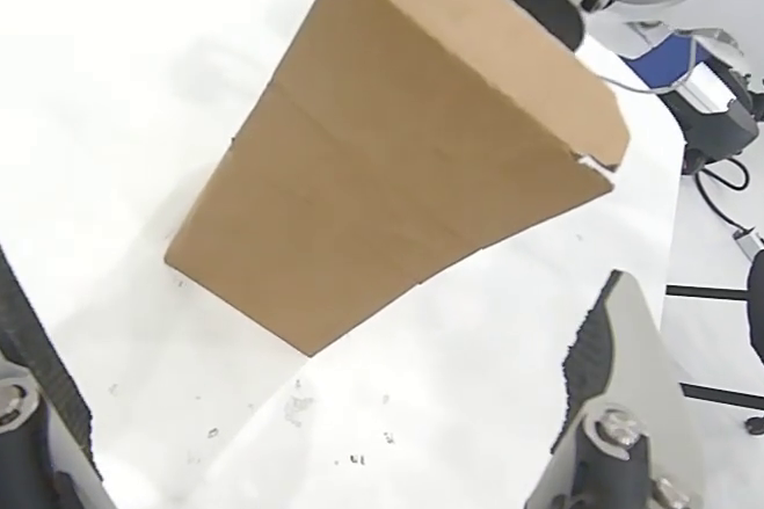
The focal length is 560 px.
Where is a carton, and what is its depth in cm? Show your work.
Position in the image: (392, 161)
Edges: (272, 78), (512, 236)
Size in the image = √((512 - 272)² + (236 - 78)²) = 287 px
Real size ≈ 7.8 cm
Distance from the camera = focal length × real size / size in the image = 560 × 7.8 / 287 = 15.2 cm
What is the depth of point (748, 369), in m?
1.898
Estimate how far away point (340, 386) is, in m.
0.254
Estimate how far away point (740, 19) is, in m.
0.280
